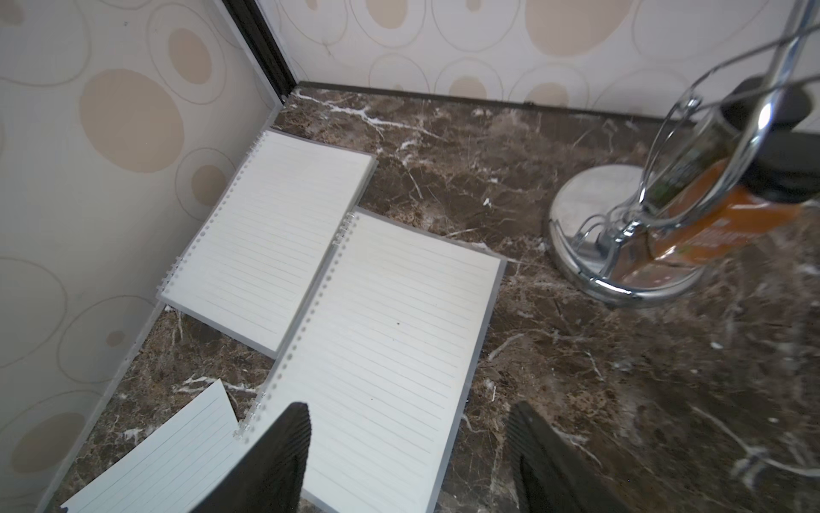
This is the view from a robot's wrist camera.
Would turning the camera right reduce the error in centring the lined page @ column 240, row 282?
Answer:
no
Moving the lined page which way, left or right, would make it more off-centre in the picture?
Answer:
left
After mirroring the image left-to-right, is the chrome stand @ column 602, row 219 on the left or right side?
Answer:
left
